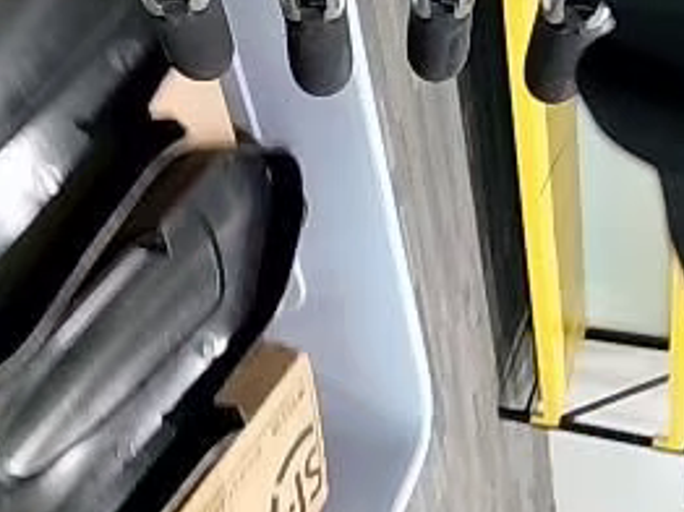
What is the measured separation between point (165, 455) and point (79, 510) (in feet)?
0.17

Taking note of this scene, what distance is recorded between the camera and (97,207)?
350 millimetres

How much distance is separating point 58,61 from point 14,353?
0.12 meters

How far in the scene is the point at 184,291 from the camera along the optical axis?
1.338ft

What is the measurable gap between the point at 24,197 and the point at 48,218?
0.01 m

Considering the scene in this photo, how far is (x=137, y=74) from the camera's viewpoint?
1.203 ft

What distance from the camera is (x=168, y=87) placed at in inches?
15.11

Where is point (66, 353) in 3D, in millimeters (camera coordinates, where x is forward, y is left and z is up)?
(351, 117, -42)

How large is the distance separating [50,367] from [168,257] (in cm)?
7.7

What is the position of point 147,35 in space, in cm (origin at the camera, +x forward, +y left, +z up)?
(36.8, 8.7, 9.9)

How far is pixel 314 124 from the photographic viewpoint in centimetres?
48.8

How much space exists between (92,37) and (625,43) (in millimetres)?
315

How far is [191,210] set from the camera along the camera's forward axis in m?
0.40

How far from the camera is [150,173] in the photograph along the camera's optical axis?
14.31 inches

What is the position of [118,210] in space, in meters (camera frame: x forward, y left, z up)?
(0.351, 0.095, 0.019)

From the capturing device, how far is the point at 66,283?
331mm

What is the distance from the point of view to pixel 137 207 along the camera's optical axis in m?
0.38
